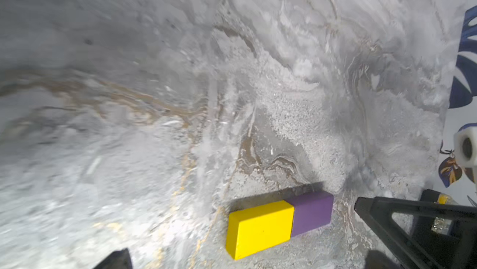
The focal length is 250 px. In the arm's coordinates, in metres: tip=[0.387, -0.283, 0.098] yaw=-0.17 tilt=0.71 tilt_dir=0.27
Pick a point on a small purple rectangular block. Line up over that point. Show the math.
Small purple rectangular block: at (313, 205)
Where the gripper would land: (168, 189)
Error right in the image ≈ 0.129 m
Error up in the image ≈ -0.045 m
Image right, in the arm's axes = (cos(yaw), sin(yaw)) = (cos(-0.17), sin(-0.17)) = (0.986, -0.169)
Image up, in the arm's axes = (-sin(yaw), cos(yaw)) = (0.169, 0.986)
Move = error right · image right + error up · image up = 0.129 · (0.986, -0.169) + (-0.045) · (0.169, 0.986) = (0.120, -0.066) m
New position = tip + move = (0.387, -0.283) + (0.120, -0.066) = (0.507, -0.349) m
Distance to move = √(0.120² + (-0.066)²) = 0.137 m
Lined up before the move (within 0.02 m)? 0.137 ≥ 0.02, so no
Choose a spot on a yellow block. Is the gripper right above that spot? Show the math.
Yellow block: at (258, 225)
Where the gripper would land: (168, 189)
Error right in the image ≈ 0.064 m
Error up in the image ≈ -0.040 m
Image right, in the arm's axes = (cos(yaw), sin(yaw)) = (cos(-0.17), sin(-0.17)) = (0.986, -0.169)
Image up, in the arm's axes = (-sin(yaw), cos(yaw)) = (0.169, 0.986)
Move = error right · image right + error up · image up = 0.064 · (0.986, -0.169) + (-0.040) · (0.169, 0.986) = (0.056, -0.050) m
New position = tip + move = (0.387, -0.283) + (0.056, -0.050) = (0.443, -0.333) m
Distance to move = √(0.056² + (-0.050)²) = 0.075 m
Lined up (within 0.02 m)? 0.075 ≥ 0.02, so no
